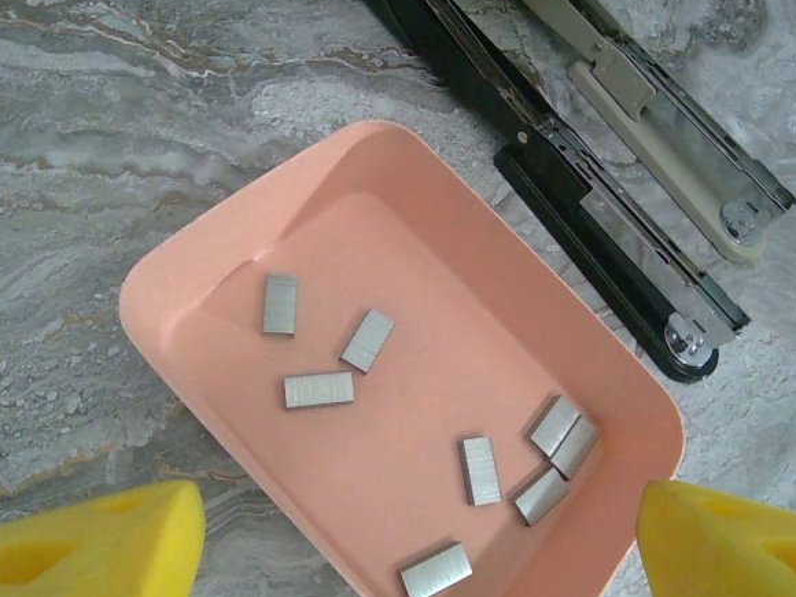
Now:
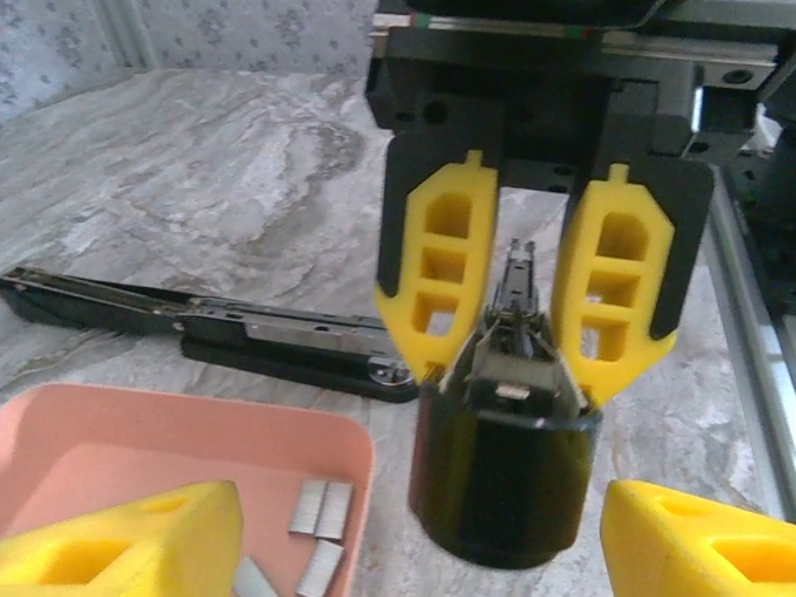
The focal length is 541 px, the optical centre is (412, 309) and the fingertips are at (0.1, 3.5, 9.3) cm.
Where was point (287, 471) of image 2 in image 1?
[545, 372]
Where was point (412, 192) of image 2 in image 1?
out of view
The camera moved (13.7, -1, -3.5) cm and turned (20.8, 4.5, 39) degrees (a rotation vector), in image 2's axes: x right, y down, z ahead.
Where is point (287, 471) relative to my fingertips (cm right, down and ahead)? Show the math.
Match in image 1: (545, 372)
Lens distortion: small
Without the rotation = (545, 372) rotated by (-20.8, -4.5, -39) degrees = (590, 474)
Parallax in x = 590 - 287 = 303 px
Pixels from centre = 590 - 412 = 178 px
Depth = (focal length * move right - pixels from centre * move ahead) / parallax = (541 * 13.7 - 178 * (-3.5)) / 303 = (7411.7 - (-623)) / 303 = 8034.7 / 303 = 26.5 cm
Right of the camera = (x - centre x) * depth / focal length = (287 - 412) * 26.5 / 541 = -6.1 cm
Down from the camera = (y - centre y) * depth / focal length = (471 - 309) * 26.5 / 541 = 7.9 cm
Offset = (right, down, depth) - fingertips = (-6.1, 7.9, 26.5) - (0.1, 3.5, 9.3) = (-6.2, 4.4, 17.2) cm
Between the fingers? no
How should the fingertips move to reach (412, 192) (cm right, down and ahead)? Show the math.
Match in image 1: out of view, so can't triangulate
Estimated depth: about 12.5 cm
Right of the camera = (x - centre x) * depth / focal length = (412 - 412) * 12.5 / 541 = 0.0 cm
Down from the camera = (y - centre y) * depth / focal length = (192 - 309) * 12.5 / 541 = -2.7 cm
Offset = (right, down, depth) - fingertips = (0.0, -2.7, 12.5) - (0.1, 3.5, 9.3) = (-0.1, -6.2, 3.2) cm
Between the fingers? no
